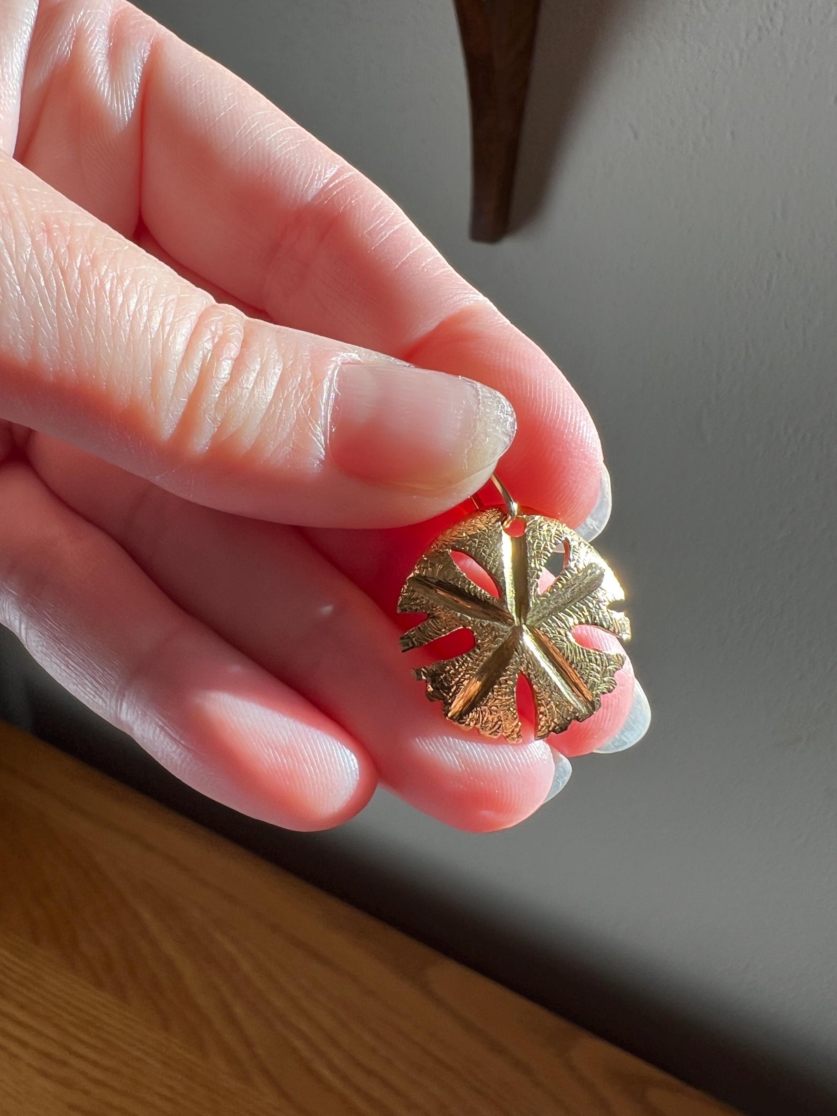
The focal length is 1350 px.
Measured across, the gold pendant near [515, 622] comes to 2 centimeters.
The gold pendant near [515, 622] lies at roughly 11 centimeters from the camera.
